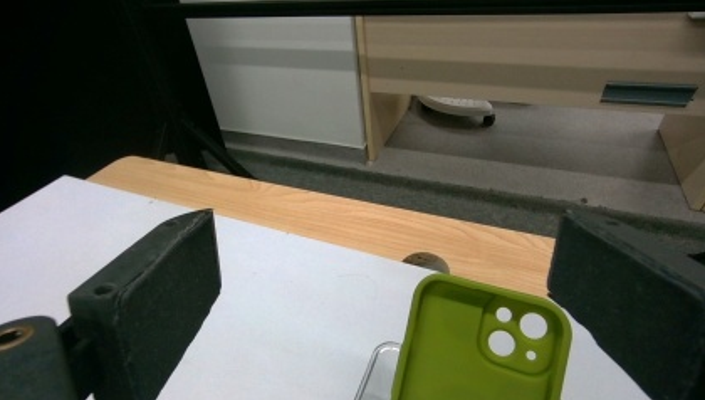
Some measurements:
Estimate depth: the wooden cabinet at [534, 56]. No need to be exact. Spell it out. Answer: One hundred thirteen centimetres
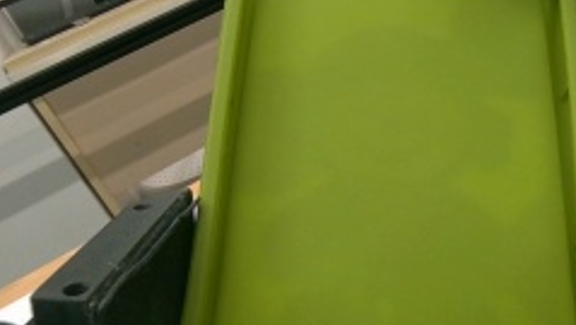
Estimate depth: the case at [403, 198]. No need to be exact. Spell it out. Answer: Nine centimetres
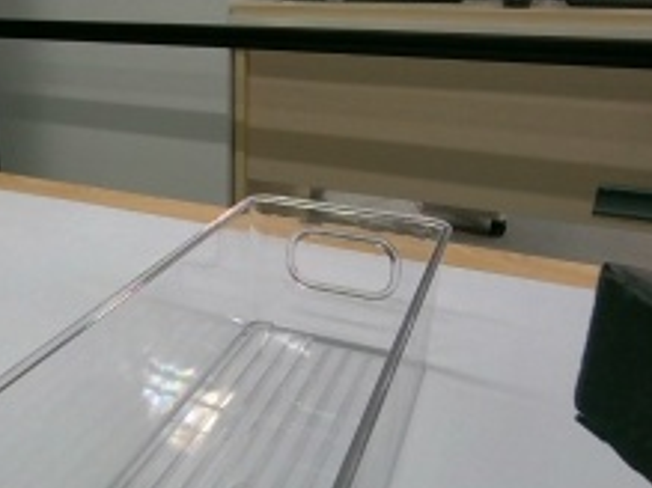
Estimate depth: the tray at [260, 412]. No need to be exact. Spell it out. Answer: Twenty-eight centimetres
